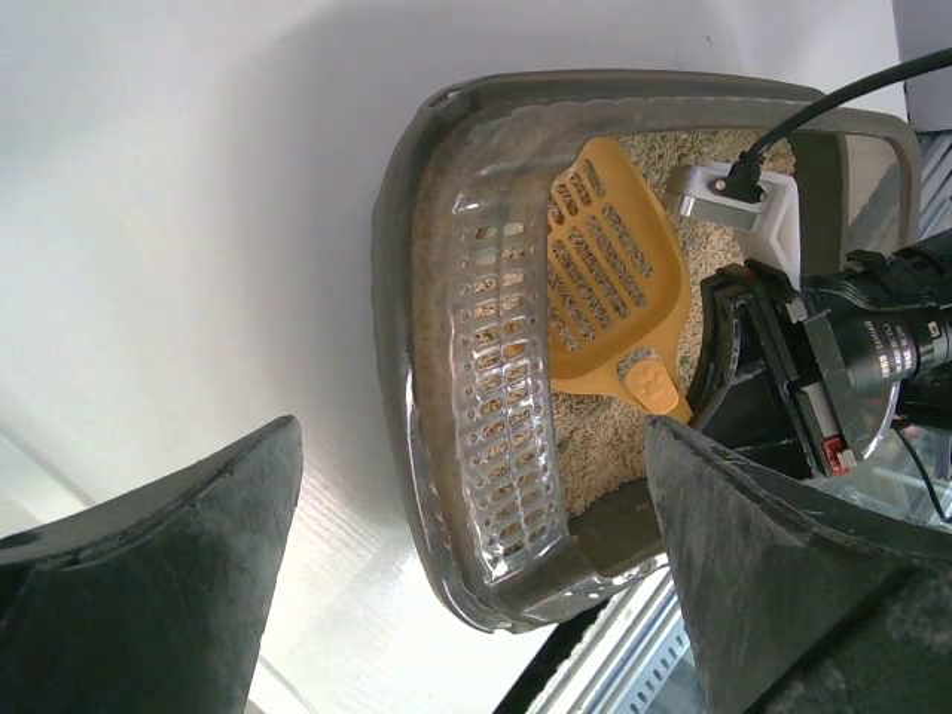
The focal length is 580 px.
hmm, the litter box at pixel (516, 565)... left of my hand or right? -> right
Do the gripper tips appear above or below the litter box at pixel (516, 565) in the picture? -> above
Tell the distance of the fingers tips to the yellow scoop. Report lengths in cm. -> 16 cm
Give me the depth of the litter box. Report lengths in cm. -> 26 cm
